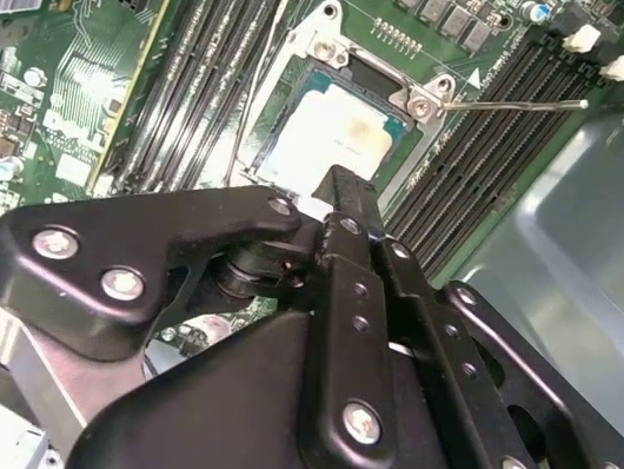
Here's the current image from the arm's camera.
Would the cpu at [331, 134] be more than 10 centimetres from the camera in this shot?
yes
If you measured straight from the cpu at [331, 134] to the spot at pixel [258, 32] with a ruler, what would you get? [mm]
51 millimetres
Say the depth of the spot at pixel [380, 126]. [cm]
19.8 centimetres
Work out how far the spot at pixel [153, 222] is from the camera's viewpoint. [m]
0.085 metres
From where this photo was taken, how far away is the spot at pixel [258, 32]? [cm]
18.4 centimetres
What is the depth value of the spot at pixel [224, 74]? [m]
0.192 metres
